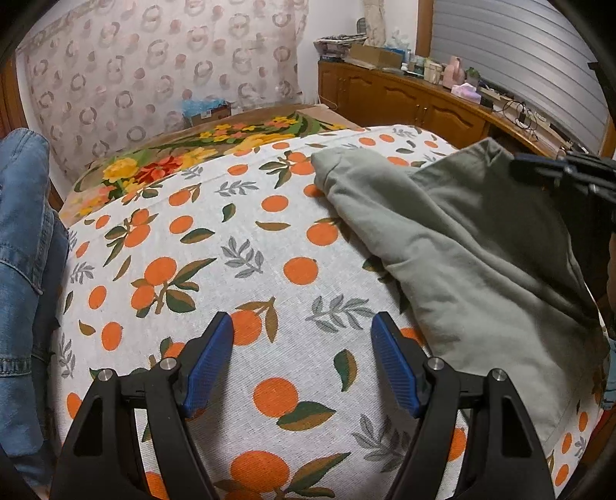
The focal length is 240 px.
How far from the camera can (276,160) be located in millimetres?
217

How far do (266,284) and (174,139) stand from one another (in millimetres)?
1109

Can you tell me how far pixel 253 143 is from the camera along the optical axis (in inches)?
31.65

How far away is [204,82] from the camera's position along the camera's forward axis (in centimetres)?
125.5

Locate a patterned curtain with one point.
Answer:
[153,69]

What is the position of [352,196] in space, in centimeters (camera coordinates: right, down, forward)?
(3.4, -4.2, 15.4)

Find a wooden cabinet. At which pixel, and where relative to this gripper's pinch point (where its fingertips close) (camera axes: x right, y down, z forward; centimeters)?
[404,100], offset (59.9, -95.2, 93.4)

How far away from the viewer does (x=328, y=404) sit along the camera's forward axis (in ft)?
0.308

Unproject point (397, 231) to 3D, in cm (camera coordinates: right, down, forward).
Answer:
(5.6, -1.6, 13.1)

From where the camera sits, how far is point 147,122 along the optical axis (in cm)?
124.3

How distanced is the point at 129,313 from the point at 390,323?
0.150 m

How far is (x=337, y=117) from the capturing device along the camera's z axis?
1.024 m

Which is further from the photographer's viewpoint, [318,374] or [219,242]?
[219,242]

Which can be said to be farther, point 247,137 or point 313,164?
point 247,137

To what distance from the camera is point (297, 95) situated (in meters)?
1.614

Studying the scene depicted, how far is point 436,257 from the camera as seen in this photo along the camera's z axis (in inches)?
4.71

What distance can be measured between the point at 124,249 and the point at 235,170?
0.401 ft

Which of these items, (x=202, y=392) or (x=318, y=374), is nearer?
(x=202, y=392)

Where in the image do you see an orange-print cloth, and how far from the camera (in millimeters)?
[216,246], 152 millimeters

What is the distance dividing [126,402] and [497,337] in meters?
0.171
